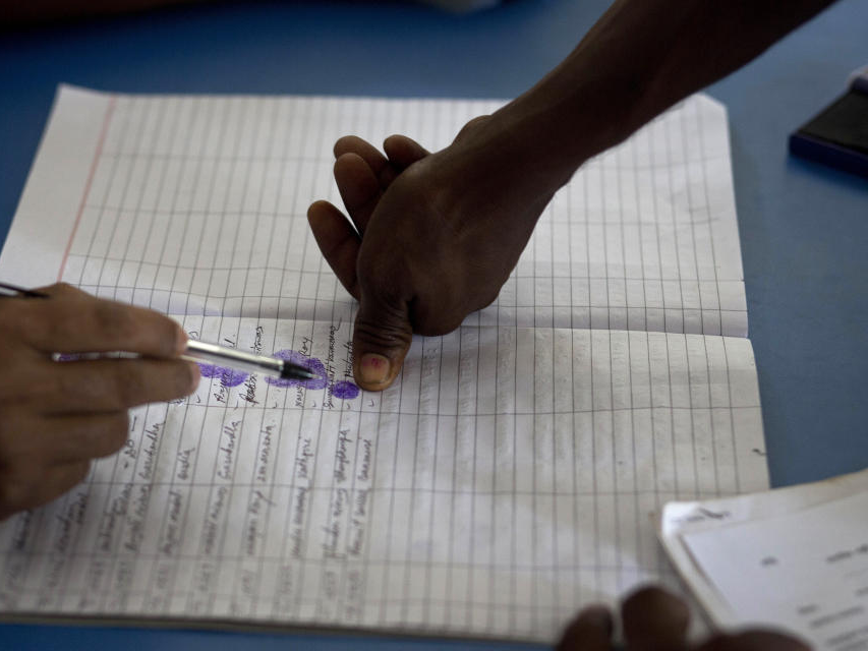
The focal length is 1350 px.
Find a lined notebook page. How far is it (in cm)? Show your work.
Location: (274, 161)
Endpoints: (40, 206), (737, 237)
Size in pixels = sqrt((737 - 40)**2 + (237 - 206)**2) = 698 px
Physical size ~ 30.4 cm
Depth = focal length * physical size / size in pixels = 1350 * 30.4 / 698 = 58.8 cm
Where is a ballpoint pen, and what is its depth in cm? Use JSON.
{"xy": [194, 349], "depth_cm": 47.5}
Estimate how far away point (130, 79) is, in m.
0.68
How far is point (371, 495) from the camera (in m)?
0.48
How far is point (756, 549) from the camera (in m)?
0.45
